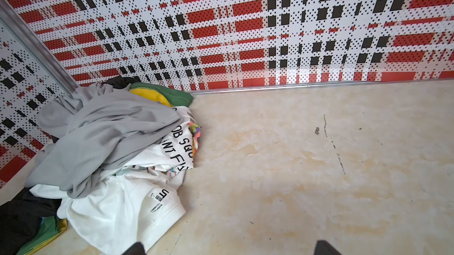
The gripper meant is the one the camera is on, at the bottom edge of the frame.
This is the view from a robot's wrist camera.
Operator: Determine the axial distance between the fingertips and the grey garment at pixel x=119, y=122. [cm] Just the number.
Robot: 23.9
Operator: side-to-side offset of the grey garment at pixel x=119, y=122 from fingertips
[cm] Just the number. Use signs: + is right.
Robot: -18.8
